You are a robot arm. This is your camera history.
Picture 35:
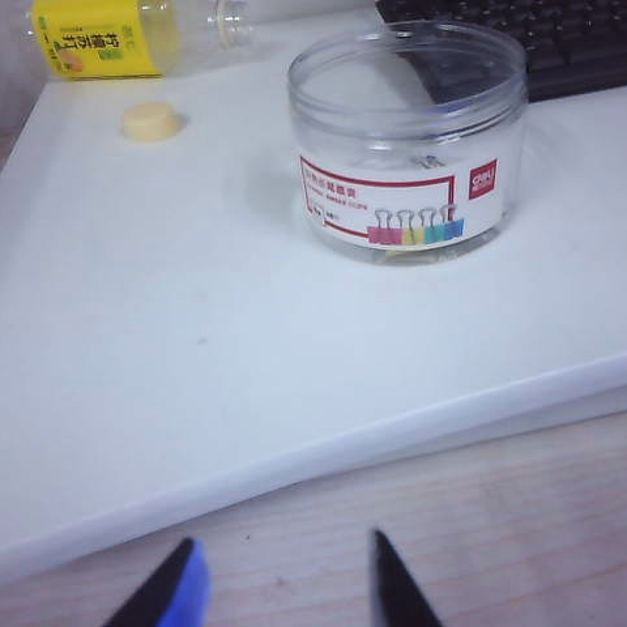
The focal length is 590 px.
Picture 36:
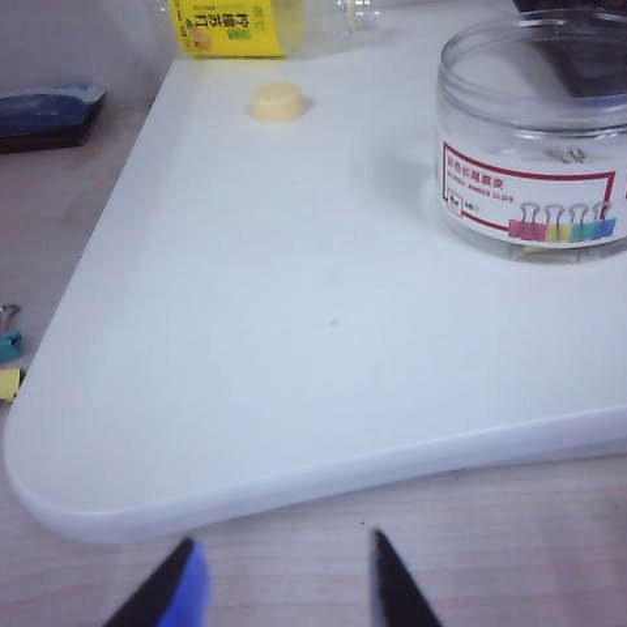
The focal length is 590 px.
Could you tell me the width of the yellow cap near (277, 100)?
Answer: 38 millimetres
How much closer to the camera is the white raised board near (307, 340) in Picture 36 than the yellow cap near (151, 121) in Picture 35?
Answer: 140 millimetres
